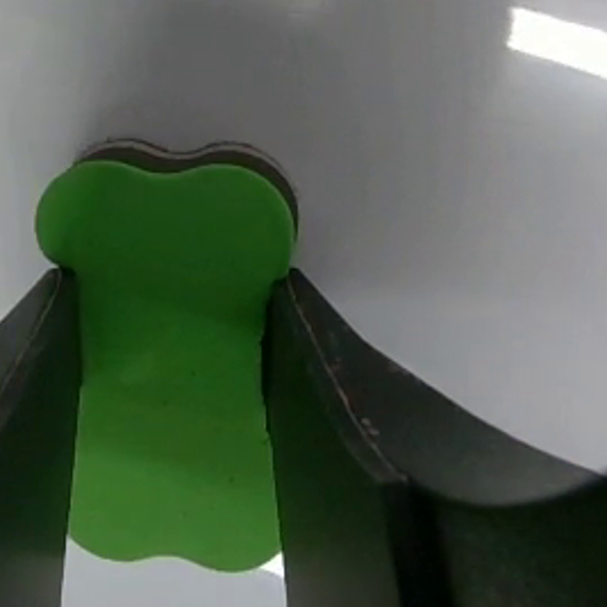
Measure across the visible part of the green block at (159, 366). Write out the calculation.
Actual size: about 7.1 cm
Edges: (150, 559), (170, 152)
Apparent size = sqrt((170 - 150)^2 + (559 - 152)^2) = 407 px
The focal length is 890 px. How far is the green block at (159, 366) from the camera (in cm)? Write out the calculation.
Distance = focal length * actual size / apparent size = 890 * 7.1 / 407 = 15.5 cm
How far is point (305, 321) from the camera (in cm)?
11.6
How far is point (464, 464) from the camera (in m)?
0.07
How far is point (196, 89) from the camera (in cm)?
15.3
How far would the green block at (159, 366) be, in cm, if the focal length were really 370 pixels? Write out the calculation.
Distance = focal length * actual size / apparent size = 370 * 7.1 / 407 = 6.5 cm
